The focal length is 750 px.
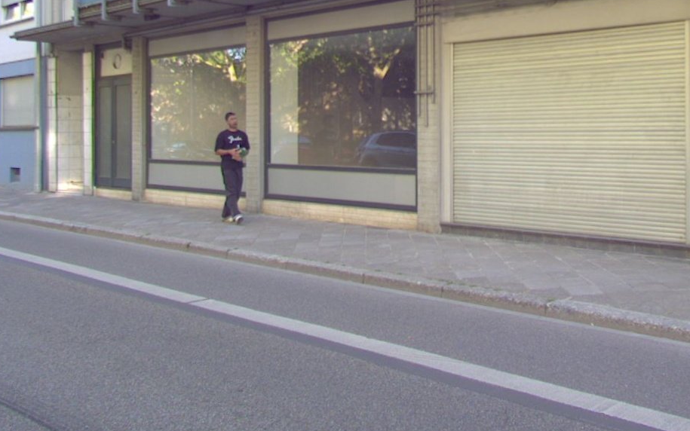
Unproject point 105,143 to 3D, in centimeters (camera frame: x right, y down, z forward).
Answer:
(-537, -160, 1738)

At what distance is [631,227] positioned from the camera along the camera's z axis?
8.51 meters

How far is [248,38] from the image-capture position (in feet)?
43.2

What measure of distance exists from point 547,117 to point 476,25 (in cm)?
161

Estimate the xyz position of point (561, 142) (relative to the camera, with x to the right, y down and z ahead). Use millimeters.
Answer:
(2664, -859, 9045)

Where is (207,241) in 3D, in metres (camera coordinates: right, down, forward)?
(-1.89, 0.33, 10.79)

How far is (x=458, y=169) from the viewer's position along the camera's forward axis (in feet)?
33.5

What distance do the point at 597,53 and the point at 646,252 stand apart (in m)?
2.31

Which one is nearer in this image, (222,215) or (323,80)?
(222,215)

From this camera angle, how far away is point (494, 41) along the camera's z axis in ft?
31.7

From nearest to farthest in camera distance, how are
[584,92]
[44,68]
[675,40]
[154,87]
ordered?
[675,40] < [584,92] < [154,87] < [44,68]

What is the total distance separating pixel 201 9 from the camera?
522 inches

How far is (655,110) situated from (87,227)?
9285mm

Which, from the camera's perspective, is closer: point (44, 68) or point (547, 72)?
point (547, 72)

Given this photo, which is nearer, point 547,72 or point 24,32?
point 547,72

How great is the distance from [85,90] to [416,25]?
991cm

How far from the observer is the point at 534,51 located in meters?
9.18

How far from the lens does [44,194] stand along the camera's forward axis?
63.5 feet

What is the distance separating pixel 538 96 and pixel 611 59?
1070 mm

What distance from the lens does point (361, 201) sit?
11612 mm

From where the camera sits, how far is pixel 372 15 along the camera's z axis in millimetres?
11142

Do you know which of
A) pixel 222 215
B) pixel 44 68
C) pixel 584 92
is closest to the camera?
pixel 584 92

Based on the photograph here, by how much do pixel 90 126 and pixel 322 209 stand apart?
25.8 ft
